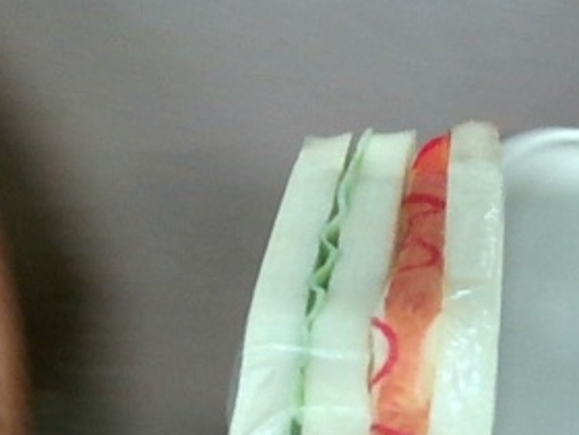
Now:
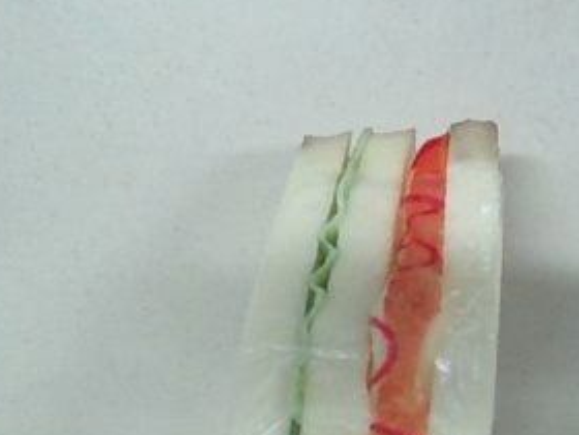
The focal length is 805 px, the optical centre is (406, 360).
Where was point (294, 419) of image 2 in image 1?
moved
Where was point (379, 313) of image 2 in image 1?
moved
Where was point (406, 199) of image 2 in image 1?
moved
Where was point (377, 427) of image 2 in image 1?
moved
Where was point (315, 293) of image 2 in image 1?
moved
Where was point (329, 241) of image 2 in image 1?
moved
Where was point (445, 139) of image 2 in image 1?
moved
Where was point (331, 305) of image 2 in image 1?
moved
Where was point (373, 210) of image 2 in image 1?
moved
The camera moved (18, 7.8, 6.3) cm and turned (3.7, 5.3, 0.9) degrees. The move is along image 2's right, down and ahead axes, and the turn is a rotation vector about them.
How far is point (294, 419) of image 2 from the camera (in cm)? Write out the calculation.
In image 1: it moved, so can't triangulate
Estimated depth ≈ 13.1 cm
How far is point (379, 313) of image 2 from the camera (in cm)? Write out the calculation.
In image 1: it moved, so can't triangulate
Estimated depth ≈ 14.0 cm
